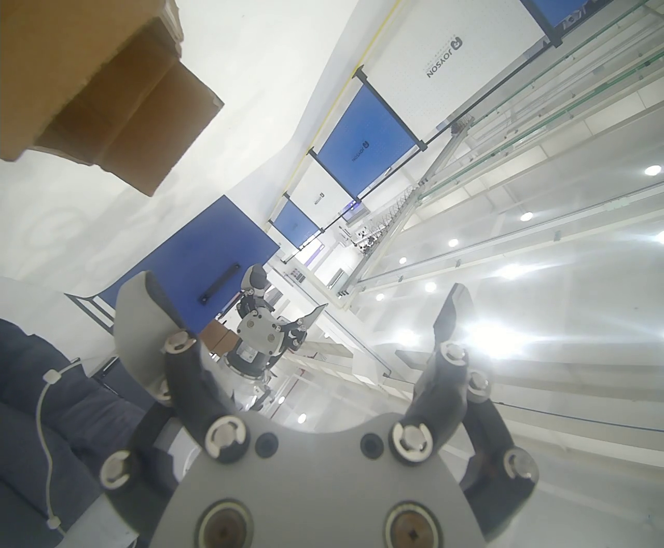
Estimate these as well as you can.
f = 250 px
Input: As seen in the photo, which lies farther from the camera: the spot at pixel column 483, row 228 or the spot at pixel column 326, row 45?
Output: The spot at pixel column 483, row 228 is deeper.
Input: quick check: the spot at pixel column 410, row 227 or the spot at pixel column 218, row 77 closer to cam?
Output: It's the spot at pixel column 218, row 77.
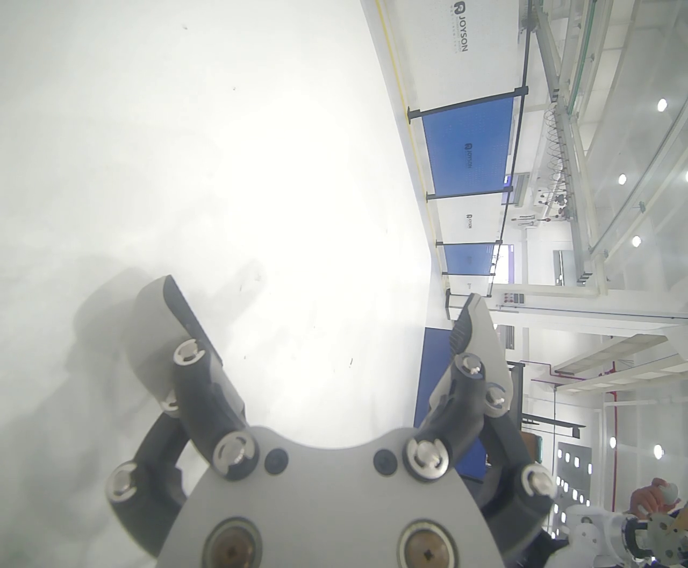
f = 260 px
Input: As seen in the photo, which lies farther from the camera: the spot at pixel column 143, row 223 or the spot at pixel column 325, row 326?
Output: The spot at pixel column 325, row 326 is deeper.
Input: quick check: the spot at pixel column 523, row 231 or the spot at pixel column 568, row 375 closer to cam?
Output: It's the spot at pixel column 523, row 231.
